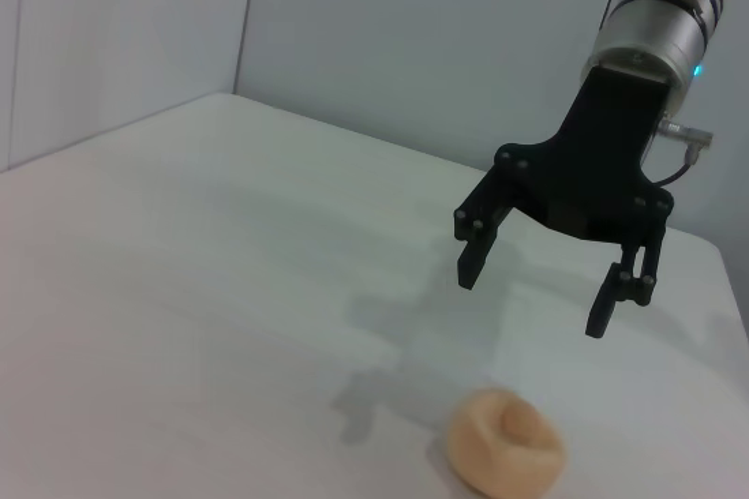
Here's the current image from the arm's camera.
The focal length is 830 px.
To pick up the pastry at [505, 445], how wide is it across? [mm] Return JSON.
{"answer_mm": 61}

